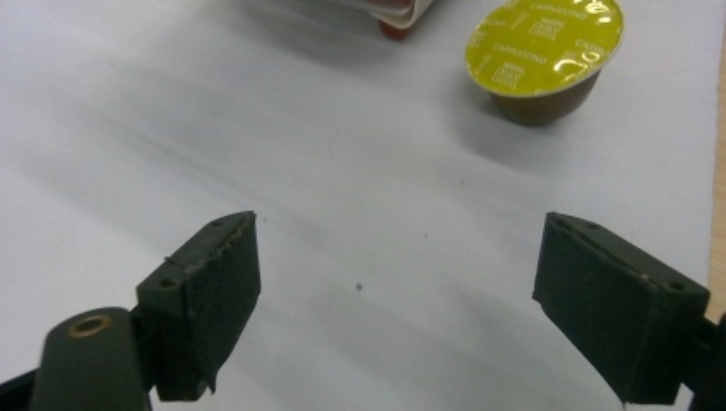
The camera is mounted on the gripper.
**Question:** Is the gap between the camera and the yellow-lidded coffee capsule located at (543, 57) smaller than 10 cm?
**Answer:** No.

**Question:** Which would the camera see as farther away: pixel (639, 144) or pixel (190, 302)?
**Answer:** pixel (639, 144)

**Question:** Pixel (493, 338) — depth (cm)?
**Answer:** 12.0

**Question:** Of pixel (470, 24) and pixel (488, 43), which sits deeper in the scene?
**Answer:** pixel (470, 24)

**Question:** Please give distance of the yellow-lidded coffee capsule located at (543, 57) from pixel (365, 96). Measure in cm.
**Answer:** 7.4

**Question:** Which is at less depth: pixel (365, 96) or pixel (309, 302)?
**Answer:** pixel (309, 302)

